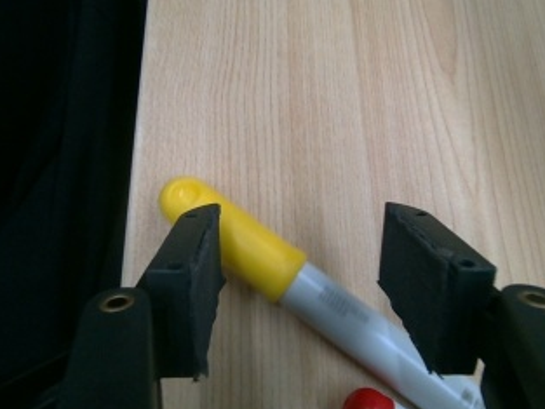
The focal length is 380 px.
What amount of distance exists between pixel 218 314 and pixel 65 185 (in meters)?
0.10

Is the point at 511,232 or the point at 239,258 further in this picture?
the point at 511,232

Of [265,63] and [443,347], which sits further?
[265,63]

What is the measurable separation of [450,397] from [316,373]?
3.6 centimetres

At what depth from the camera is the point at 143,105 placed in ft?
0.44

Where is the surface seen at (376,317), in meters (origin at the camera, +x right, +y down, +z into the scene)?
(0.029, 0.031, 0.105)

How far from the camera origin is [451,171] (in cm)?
13.9

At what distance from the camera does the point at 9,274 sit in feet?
0.52

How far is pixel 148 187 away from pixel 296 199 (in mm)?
50

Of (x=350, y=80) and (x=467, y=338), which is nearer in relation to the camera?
(x=467, y=338)

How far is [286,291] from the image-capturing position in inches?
4.03

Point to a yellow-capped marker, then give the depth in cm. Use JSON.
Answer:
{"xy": [267, 258], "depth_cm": 10.3}

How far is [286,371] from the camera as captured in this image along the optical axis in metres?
0.11

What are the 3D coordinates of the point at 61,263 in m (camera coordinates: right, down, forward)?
(-0.090, 0.025, 0.160)

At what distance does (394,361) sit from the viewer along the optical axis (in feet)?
0.34

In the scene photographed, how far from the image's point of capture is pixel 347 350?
105mm

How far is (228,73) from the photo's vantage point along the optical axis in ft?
0.47

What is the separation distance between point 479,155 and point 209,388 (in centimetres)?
12.4
